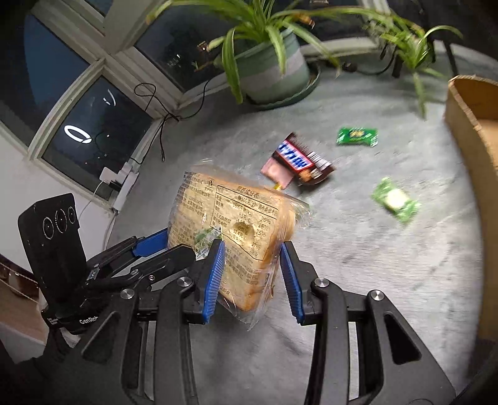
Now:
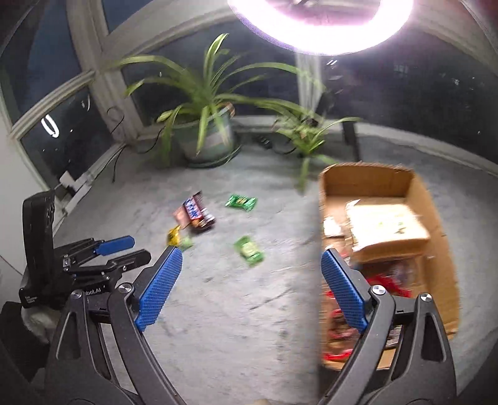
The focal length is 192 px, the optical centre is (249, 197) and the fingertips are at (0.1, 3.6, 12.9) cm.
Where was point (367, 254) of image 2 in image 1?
out of view
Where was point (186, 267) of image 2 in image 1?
[307, 246]
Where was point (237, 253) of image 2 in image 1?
[381, 209]
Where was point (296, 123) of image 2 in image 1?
[394, 29]
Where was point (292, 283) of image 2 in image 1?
[455, 239]
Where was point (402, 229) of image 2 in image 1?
out of view
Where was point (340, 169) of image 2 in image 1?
[462, 82]
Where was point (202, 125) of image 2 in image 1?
[275, 43]
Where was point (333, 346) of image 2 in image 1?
out of view
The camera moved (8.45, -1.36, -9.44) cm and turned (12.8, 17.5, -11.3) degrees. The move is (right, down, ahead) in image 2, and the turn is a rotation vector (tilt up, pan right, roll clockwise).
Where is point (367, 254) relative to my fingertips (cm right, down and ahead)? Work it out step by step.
Match in image 1: out of view, so can't triangulate
Depth: about 17.7 cm
Right of the camera: about 13.1 cm
Down from the camera: about 6.3 cm
Offset = (right, down, depth) - fingertips = (13.1, 6.3, 17.7) - (0.1, 3.6, 12.9) = (13.0, 2.7, 4.8) cm
Is that point where the fingertips would close? no
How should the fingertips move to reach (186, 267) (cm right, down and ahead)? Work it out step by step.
Match in image 1: (307, 246)
Lens distortion: too large to triangulate
Depth: about 26.3 cm
Right of the camera: about -9.5 cm
Down from the camera: about 10.6 cm
Offset = (right, down, depth) - fingertips = (-9.5, 10.6, 26.3) - (0.1, 3.6, 12.9) = (-9.6, 7.0, 13.4) cm
Is that point where the fingertips would close? no
